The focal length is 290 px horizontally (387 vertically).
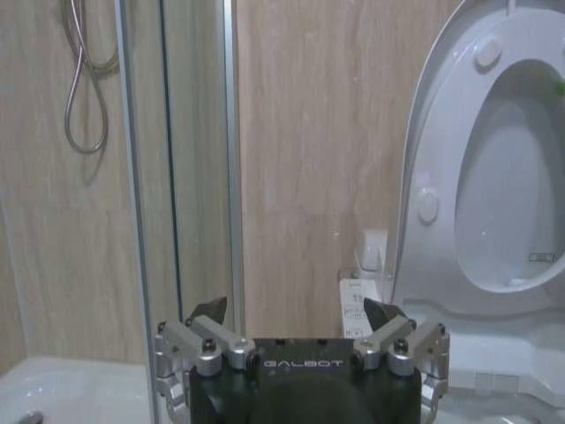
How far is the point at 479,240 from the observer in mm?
608

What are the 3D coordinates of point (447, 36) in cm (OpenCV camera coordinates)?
(32.0, -26.4, 56.0)

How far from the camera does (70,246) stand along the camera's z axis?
101.6 centimetres

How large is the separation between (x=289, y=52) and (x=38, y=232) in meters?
1.004

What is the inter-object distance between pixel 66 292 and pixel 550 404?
1.378 meters

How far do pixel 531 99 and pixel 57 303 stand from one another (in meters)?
1.467

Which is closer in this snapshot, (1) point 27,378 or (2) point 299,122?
(2) point 299,122

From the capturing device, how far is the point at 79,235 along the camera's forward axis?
3.306 feet

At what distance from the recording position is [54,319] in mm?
1058

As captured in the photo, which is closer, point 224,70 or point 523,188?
point 523,188

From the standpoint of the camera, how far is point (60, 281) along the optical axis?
3.400 feet

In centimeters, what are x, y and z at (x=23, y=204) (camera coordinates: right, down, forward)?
(-93.4, -2.8, 101.6)

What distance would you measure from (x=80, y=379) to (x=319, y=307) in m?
0.874

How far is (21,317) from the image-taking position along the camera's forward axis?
1.071 metres

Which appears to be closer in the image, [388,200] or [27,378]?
[388,200]

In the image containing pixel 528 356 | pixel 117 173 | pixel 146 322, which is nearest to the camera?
pixel 146 322

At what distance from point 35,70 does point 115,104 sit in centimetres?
29.8

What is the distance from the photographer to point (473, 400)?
1.801 feet

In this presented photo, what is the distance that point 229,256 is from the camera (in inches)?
36.38

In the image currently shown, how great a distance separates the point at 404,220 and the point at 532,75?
0.309 metres

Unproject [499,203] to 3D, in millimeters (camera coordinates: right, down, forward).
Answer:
(452, -18, 599)

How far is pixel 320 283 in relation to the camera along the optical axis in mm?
973

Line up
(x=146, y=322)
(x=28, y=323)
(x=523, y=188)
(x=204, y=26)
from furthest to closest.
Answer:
(x=28, y=323)
(x=204, y=26)
(x=523, y=188)
(x=146, y=322)
